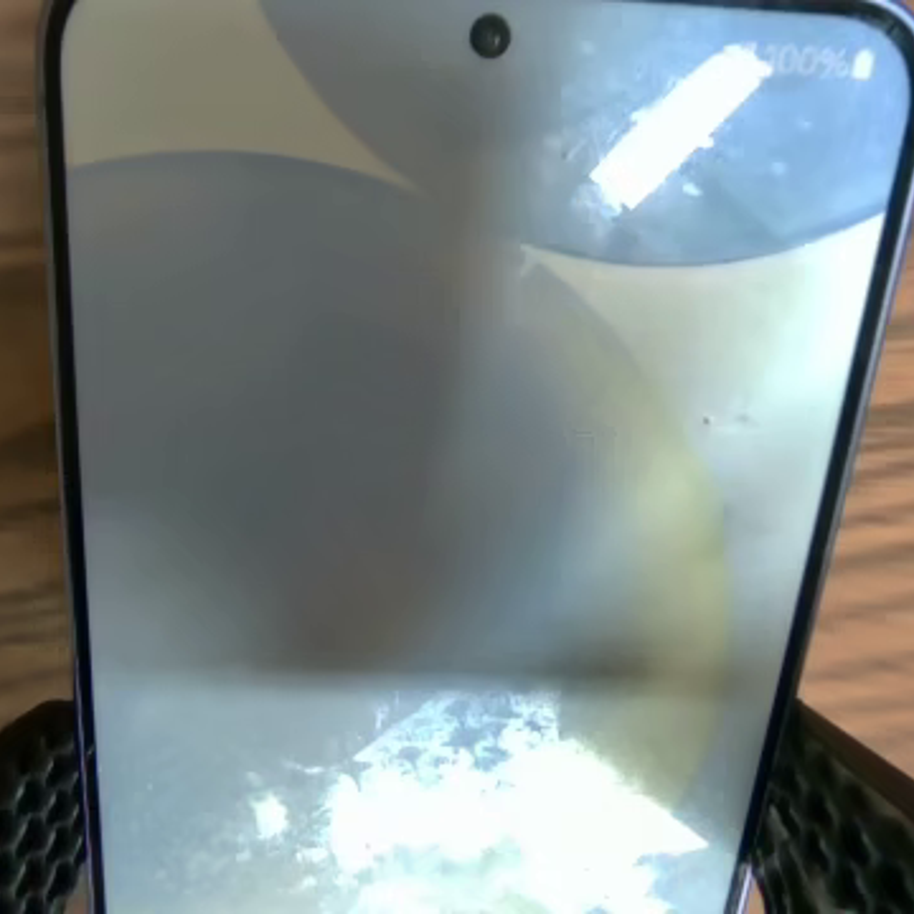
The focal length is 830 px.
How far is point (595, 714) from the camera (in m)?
0.084
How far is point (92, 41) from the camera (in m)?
0.066
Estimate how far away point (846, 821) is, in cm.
7.1
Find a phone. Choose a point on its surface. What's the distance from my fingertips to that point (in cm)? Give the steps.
Where the fingertips would meet: pixel (392, 750), depth ≈ 9.5 cm
Phone: pixel (476, 242), depth ≈ 7.1 cm
Forward = object depth - fingertip depth = 7.1 - 9.5 = -2.4 cm
Right of the fingertips ≈ 0.7 cm
Down from the fingertips ≈ -5.2 cm
Distance = √(forward² + right² + down²) = √((-2.4)² + 0.7² + (-5.2)²) = 5.8 cm
